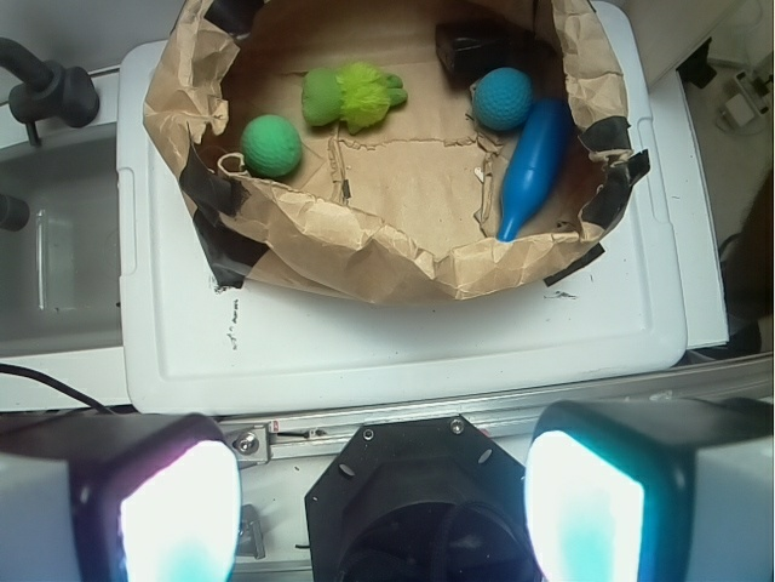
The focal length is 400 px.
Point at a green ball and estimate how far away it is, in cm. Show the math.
Location: (271, 146)
Edges: (240, 146), (302, 146)
Size in pixels = 302 − 240 = 62 px
Real size ≈ 4.4 cm
Distance from the camera = focal length × real size ÷ size in pixels = 400 × 4.4 ÷ 62 = 28.4 cm
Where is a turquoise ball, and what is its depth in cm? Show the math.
Location: (503, 98)
Edges: (502, 68), (502, 132)
Size in pixels = 132 − 68 = 64 px
Real size ≈ 4.2 cm
Distance from the camera = focal length × real size ÷ size in pixels = 400 × 4.2 ÷ 64 = 26.2 cm
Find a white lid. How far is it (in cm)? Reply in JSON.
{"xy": [400, 340], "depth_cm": 28.0}
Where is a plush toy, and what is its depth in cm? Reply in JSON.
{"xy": [352, 96], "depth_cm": 26.9}
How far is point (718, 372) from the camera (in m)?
0.28
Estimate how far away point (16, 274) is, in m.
0.31
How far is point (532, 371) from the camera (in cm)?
27.6
